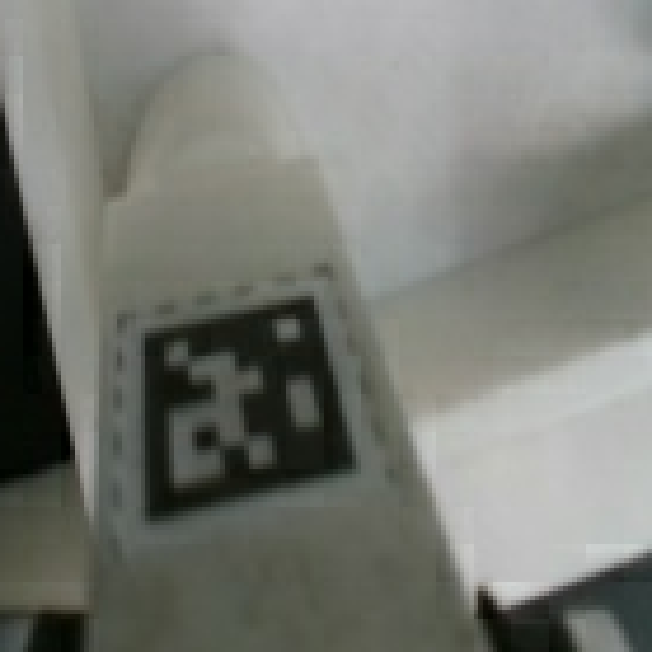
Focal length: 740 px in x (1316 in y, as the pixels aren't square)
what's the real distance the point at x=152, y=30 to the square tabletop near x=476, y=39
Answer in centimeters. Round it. I'd say 6 cm.
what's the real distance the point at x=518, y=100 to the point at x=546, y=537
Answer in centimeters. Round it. I'd say 5 cm.
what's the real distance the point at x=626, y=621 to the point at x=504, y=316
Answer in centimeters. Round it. I'd say 7 cm.
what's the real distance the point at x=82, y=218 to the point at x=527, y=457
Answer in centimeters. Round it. I'd say 8 cm.
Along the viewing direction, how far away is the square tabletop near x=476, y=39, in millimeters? About 138 mm from the camera.
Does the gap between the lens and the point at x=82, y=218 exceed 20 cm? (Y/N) N.
